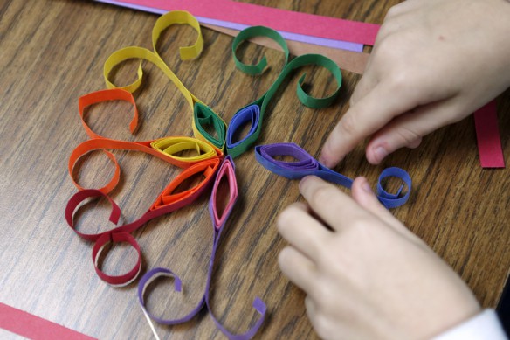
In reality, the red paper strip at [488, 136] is 0.012 m wide.
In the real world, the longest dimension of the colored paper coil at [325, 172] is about 0.085 m.
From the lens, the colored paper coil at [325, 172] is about 0.408 m away.
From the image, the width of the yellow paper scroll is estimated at 0.049 m.
